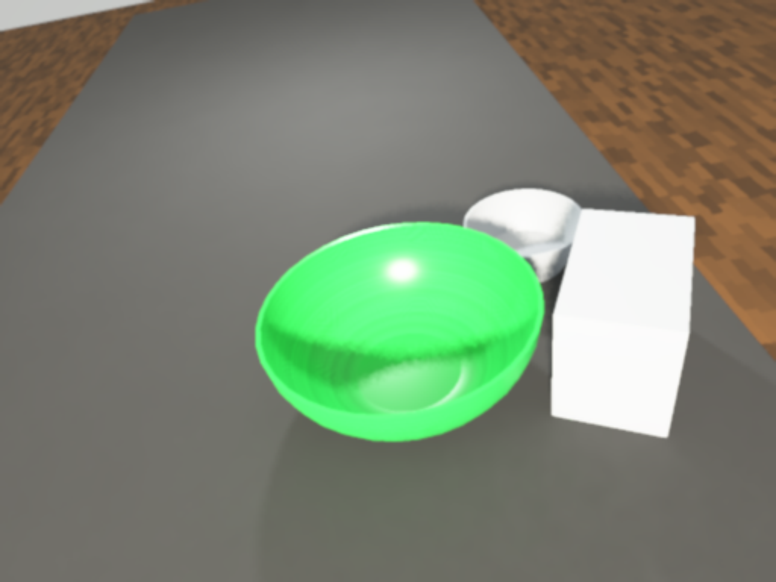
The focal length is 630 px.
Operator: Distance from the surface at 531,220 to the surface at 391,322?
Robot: 6.7 inches.
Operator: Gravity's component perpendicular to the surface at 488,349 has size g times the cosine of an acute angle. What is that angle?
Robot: 35°.
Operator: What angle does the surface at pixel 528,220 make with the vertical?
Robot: 25°.
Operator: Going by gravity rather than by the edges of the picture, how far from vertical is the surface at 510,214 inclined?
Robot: 21°.
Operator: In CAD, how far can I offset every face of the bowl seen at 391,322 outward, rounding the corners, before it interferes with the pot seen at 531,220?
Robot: 0.8 inches.
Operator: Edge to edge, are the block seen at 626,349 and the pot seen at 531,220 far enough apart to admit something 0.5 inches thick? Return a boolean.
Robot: True
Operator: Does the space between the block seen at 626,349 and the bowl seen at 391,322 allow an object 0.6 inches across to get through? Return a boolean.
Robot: False
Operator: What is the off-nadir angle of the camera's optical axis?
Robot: 51°.
